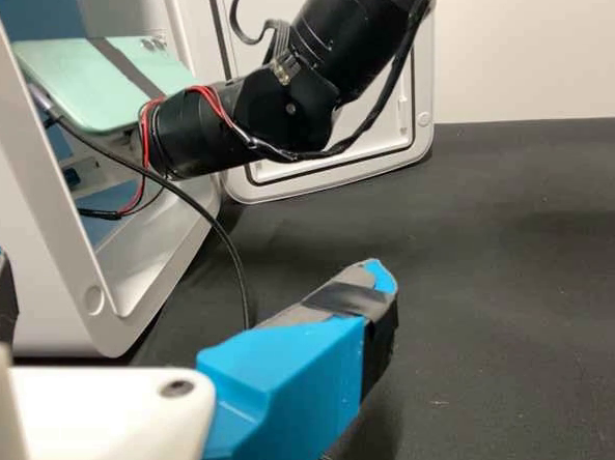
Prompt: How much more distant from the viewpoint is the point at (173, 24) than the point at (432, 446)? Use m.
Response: 0.186 m

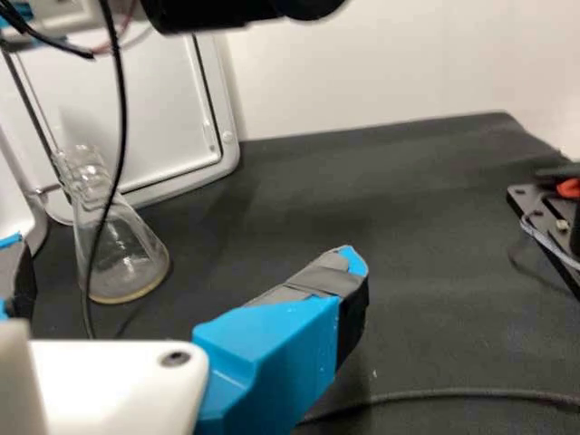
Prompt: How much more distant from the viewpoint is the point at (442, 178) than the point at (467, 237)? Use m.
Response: 0.109 m

